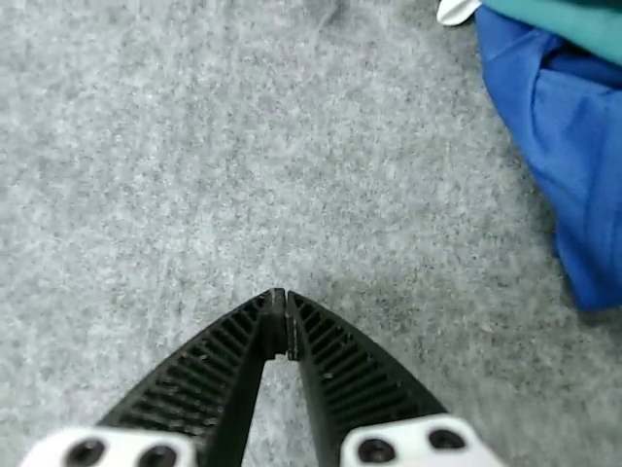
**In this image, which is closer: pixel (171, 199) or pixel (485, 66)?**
pixel (485, 66)

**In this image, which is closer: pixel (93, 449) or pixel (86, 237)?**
pixel (93, 449)

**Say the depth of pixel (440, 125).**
0.140 m

